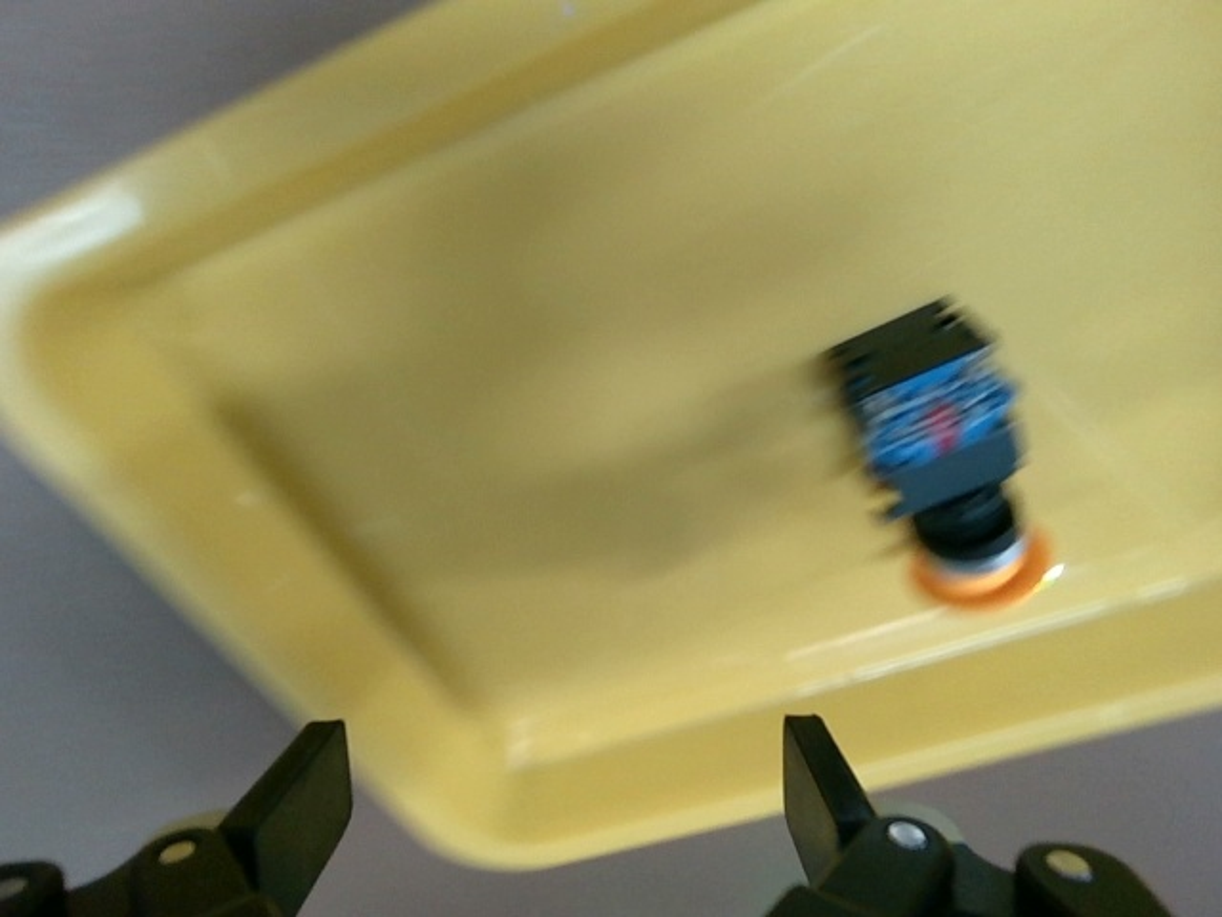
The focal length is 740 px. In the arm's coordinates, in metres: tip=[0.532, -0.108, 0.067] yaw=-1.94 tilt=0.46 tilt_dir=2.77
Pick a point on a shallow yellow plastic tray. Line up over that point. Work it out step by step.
Shallow yellow plastic tray: at (417, 362)
Spot straight below the gripper: (577, 525)
Offset right in the image ≈ -0.040 m
Offset up in the image ≈ 0.055 m
Image right, in the arm's axes = (cos(yaw), sin(yaw)) = (cos(-1.94), sin(-1.94)) = (-0.361, -0.933)
Image up, in the arm's axes = (-sin(yaw), cos(yaw)) = (0.933, -0.361)
Move = offset right × image right + offset up × image up = -0.040 × (-0.361, -0.933) + 0.055 × (0.933, -0.361) = (0.066, 0.017) m
Target = tip + move = (0.532, -0.108) + (0.066, 0.017) = (0.598, -0.091) m
Distance to move = √(0.066² + 0.017²) = 0.068 m
Lined up before the move (within 0.02 m)? 0.068 ≥ 0.02, so no
